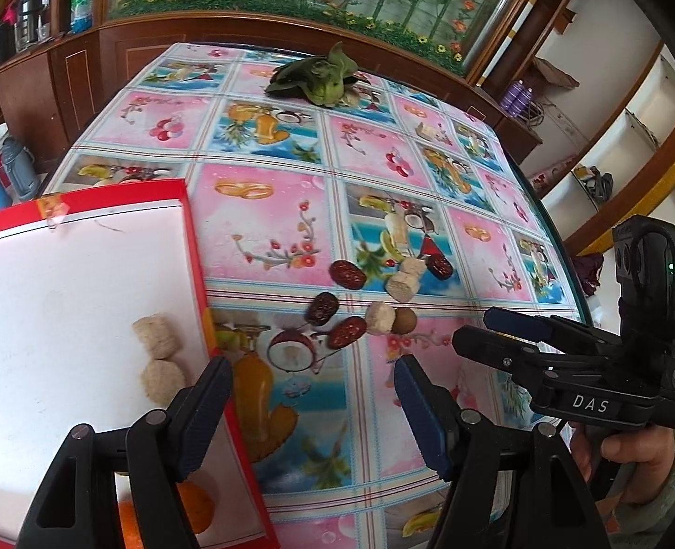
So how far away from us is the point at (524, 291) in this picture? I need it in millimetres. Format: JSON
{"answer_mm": 332}
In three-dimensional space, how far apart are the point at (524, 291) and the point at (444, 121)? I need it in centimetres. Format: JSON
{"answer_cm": 38.9}
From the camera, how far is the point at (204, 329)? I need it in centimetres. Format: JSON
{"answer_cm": 16.0}
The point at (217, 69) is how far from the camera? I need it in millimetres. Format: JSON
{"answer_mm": 356}
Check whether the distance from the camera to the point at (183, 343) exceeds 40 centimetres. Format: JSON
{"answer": false}
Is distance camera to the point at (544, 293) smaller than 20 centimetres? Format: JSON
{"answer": false}
